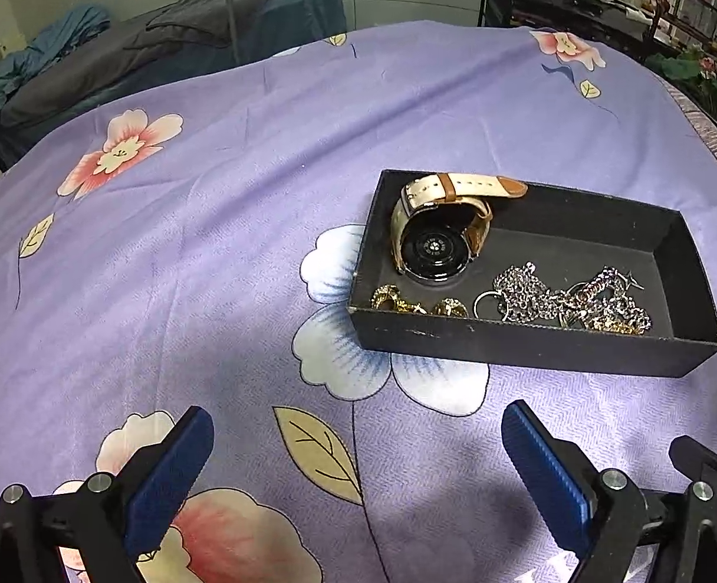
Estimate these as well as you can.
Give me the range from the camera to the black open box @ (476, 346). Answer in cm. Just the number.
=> 15.9
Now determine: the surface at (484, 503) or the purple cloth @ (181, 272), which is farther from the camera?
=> purple cloth @ (181, 272)
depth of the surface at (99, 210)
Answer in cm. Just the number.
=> 24.7
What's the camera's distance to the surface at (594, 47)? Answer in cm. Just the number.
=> 37.8
